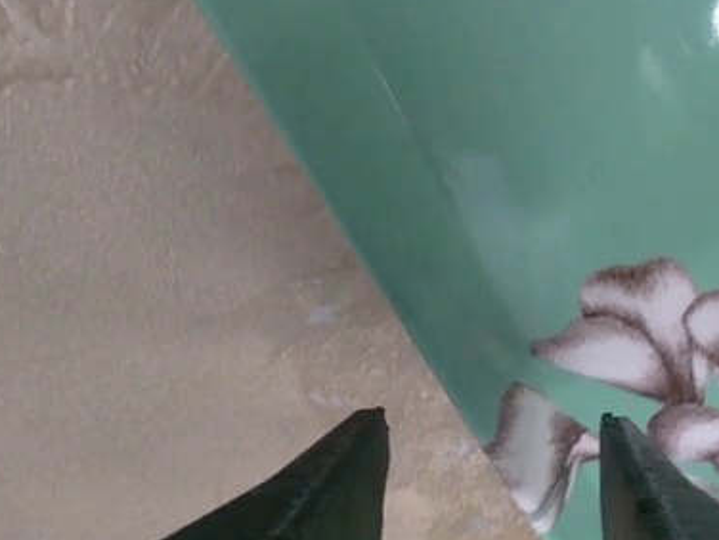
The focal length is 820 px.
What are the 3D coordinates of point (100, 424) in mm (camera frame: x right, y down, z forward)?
(-53, 33, 188)

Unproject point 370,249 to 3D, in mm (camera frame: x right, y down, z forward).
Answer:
(2, -3, 142)

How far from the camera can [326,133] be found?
5.12 inches

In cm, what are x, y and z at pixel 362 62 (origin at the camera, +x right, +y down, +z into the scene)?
(0.1, -3.0, 12.3)

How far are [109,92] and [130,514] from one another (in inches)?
4.44

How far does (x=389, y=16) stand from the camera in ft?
0.387

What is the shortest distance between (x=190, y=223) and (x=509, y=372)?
64mm

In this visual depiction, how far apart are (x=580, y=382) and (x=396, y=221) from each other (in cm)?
5.4

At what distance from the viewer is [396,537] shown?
0.682 feet

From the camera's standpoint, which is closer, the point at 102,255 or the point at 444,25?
the point at 444,25

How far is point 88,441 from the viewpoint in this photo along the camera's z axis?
192 mm

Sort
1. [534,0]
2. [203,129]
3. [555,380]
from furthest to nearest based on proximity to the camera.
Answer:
1. [555,380]
2. [203,129]
3. [534,0]

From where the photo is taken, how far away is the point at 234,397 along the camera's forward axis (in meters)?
0.179

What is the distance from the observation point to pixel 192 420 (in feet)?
0.606

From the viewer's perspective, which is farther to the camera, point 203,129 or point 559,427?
point 559,427

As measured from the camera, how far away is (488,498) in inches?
7.69

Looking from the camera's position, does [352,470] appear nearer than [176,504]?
Yes

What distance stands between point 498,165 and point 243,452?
0.095 meters

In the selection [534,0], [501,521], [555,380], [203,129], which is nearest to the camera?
[534,0]

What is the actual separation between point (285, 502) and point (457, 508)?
108 mm

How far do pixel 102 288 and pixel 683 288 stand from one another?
0.107 m

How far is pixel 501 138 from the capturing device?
0.128 m

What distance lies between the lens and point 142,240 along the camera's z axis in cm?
15.5
